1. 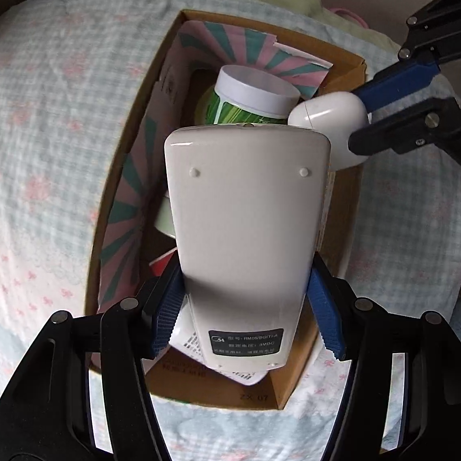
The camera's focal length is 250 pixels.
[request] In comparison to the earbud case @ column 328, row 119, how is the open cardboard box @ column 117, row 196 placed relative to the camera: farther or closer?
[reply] farther
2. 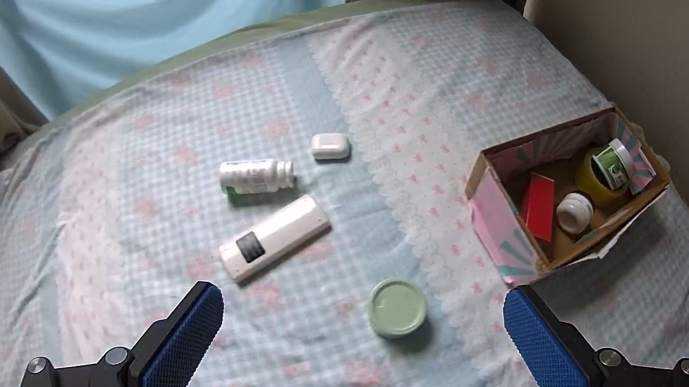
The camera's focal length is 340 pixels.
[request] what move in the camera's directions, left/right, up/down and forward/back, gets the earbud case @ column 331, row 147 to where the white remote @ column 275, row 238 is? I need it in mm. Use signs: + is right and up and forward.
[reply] (-67, -129, -71)
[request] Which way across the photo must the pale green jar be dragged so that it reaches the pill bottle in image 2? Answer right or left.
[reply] left
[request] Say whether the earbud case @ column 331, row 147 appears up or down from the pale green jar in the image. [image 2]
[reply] up
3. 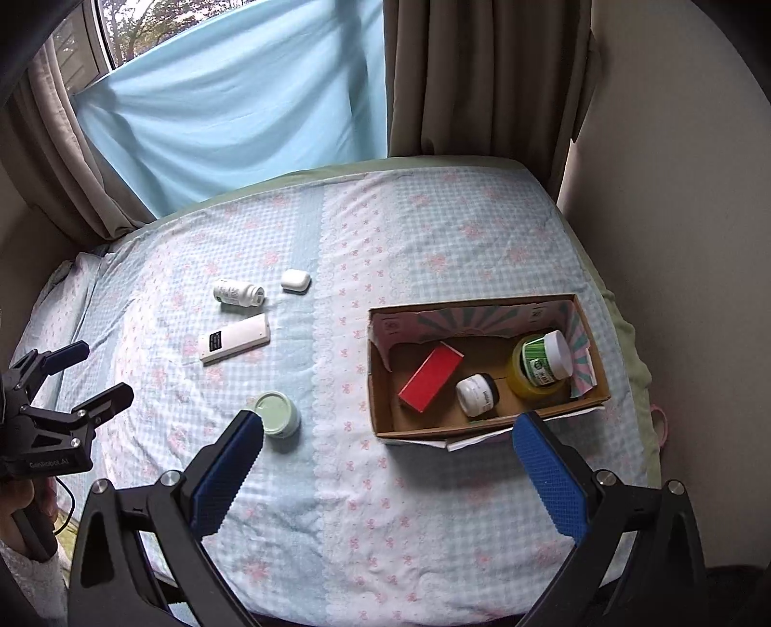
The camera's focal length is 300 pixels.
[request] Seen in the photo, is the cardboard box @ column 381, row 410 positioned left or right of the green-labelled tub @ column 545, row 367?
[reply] left
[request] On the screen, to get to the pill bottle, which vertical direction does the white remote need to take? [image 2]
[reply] up
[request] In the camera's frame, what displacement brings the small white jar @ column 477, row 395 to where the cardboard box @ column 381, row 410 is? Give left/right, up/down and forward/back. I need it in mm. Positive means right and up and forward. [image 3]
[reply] (-127, -15, -4)
